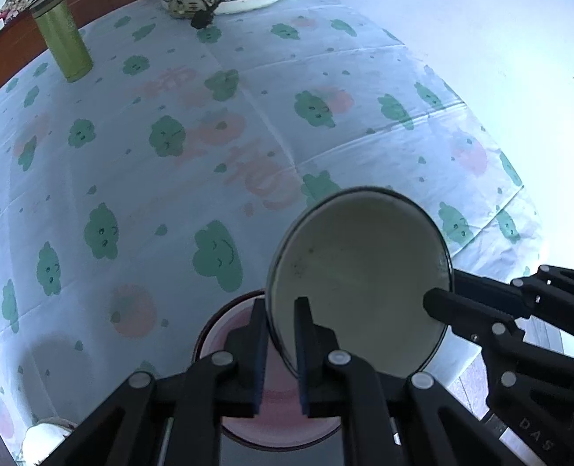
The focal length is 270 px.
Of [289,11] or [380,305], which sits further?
[289,11]

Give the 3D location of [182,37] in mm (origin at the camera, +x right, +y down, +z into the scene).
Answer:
(-176, -338, 347)

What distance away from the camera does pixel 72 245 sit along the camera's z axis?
23.2 cm

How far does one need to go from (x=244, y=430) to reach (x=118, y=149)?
32.4 cm

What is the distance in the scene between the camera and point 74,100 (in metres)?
0.293

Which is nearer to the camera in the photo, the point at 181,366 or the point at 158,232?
the point at 181,366

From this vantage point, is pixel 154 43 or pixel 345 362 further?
pixel 154 43

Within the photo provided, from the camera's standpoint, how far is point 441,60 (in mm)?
414

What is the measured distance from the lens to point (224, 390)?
70mm

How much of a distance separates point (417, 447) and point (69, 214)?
36.0 cm

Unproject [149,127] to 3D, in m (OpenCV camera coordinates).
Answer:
(-0.169, -0.132, 0.284)

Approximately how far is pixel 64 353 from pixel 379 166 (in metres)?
0.423

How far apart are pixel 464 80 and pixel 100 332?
724 mm

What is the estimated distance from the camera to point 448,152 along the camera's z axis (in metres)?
0.324

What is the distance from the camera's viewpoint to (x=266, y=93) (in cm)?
31.5

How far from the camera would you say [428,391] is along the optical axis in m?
0.060

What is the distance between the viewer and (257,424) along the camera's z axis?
0.544 feet

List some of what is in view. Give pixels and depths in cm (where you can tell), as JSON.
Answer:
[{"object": "green flask", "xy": [62, 40]}, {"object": "pink bowl", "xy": [281, 430], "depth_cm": 16.3}, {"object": "desk", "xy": [333, 113], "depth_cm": 31.6}]
